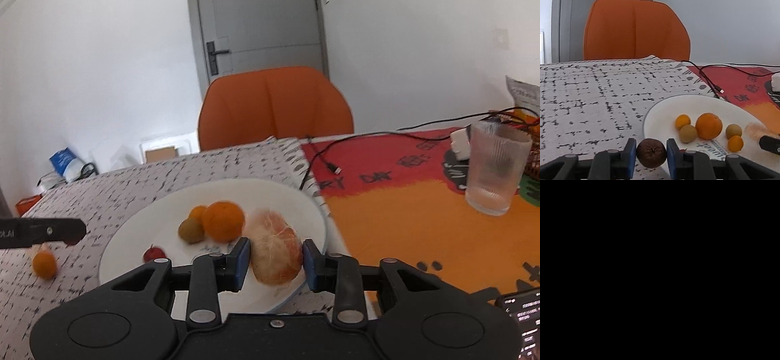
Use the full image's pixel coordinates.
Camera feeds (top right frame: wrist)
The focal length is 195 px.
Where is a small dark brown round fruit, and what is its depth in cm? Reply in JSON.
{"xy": [651, 152], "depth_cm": 12.8}
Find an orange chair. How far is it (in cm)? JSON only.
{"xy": [636, 30], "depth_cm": 77.5}
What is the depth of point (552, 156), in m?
0.214
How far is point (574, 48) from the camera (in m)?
1.540
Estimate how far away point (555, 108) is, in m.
0.289
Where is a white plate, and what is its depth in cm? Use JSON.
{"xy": [662, 113], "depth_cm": 28.2}
